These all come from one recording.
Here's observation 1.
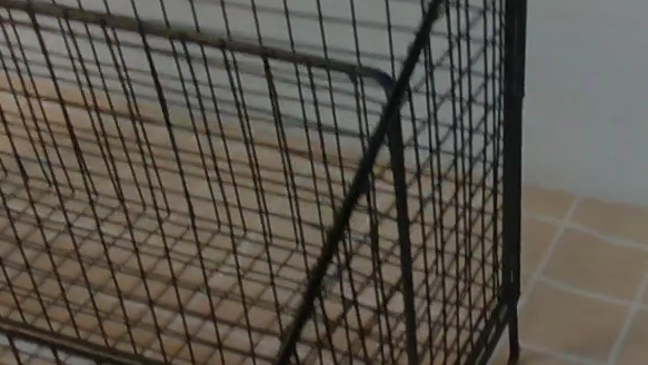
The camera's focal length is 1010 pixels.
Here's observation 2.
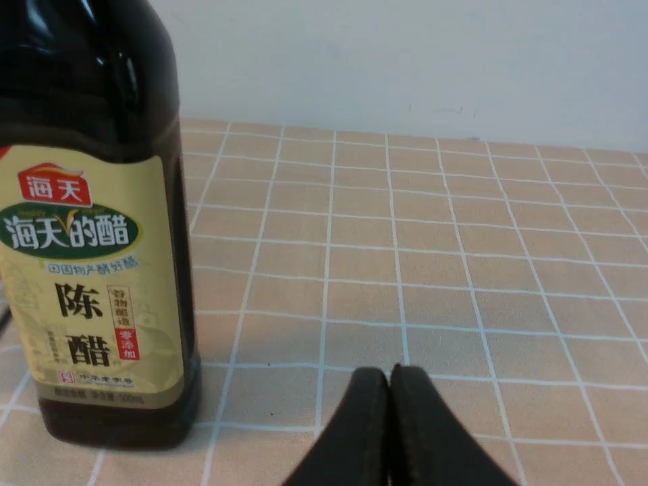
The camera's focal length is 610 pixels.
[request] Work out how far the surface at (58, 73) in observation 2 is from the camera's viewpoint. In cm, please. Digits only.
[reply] 18.7
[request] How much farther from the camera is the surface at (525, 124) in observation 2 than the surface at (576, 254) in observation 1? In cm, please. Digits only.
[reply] 10.1
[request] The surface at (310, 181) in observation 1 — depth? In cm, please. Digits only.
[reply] 59.8
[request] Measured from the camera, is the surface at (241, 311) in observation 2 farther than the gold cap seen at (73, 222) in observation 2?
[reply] yep
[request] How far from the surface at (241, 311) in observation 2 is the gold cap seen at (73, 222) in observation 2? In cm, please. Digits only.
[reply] 18.8
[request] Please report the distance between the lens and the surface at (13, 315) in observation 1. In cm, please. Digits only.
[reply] 54.6
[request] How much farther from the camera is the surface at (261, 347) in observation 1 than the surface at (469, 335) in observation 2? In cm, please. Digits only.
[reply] 11.3
